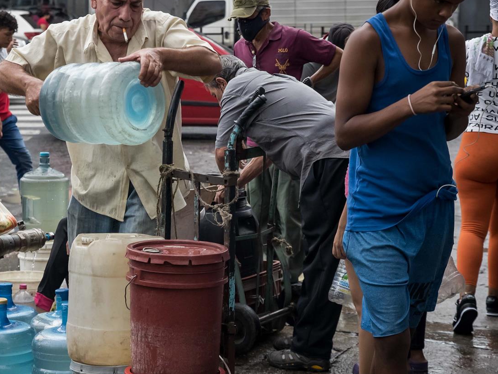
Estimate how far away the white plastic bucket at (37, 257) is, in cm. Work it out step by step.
Edges: (17, 254), (50, 254)
Actual span ≈ 23.1 cm
Apparent span = 50 - 17 = 33 px
Focal length ≈ 940 px
Depth = focal length · actual span / apparent span = 940 · 23.1 / 33 = 658.0 cm
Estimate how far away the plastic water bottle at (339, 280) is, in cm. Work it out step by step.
Edges: (340, 260), (348, 306)
Actual span ≈ 24.2 cm
Apparent span = √((348 - 340)² + (306 - 260)²) = 47 px
Depth = focal length · actual span / apparent span = 940 · 24.2 / 47 = 484.0 cm
